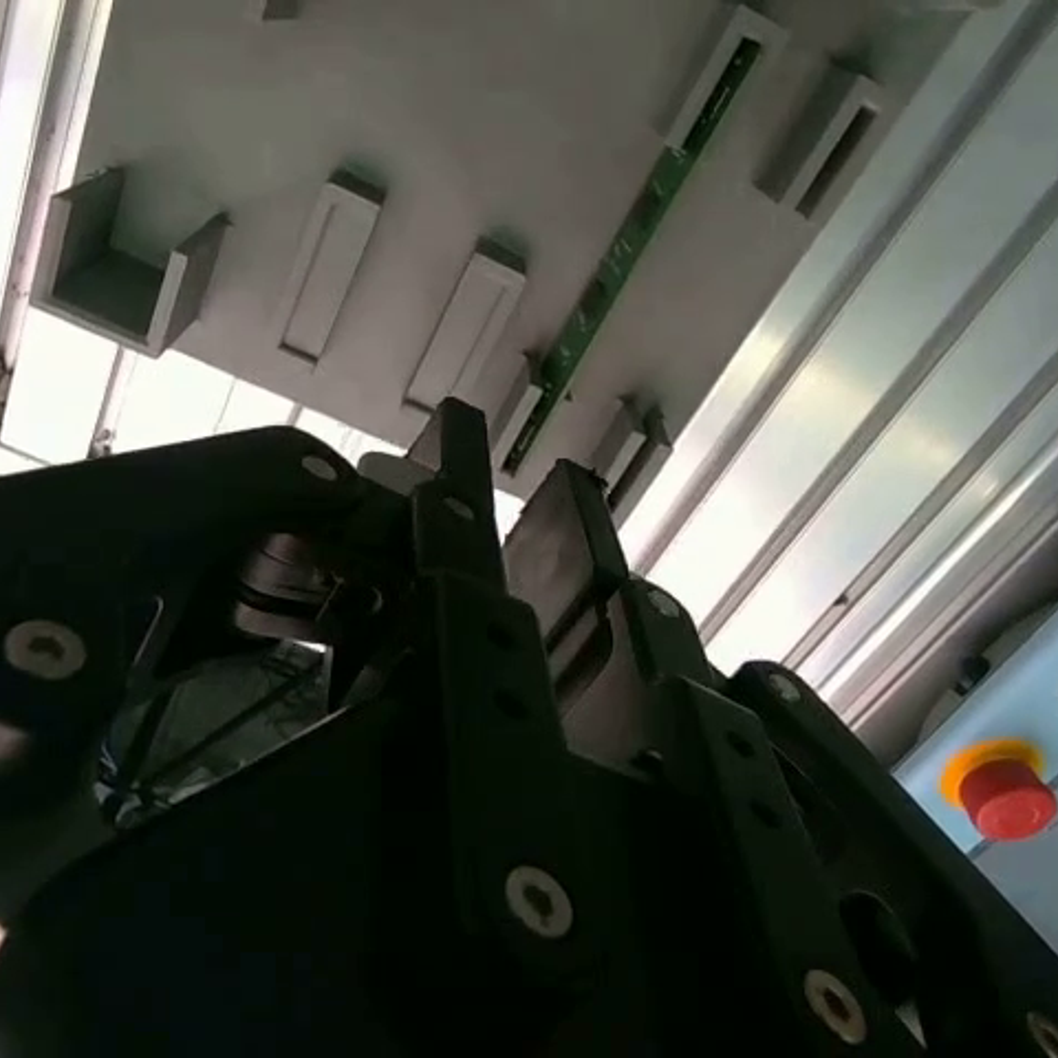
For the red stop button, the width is twenty-eight millimetres.
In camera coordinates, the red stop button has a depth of three hundred five millimetres.
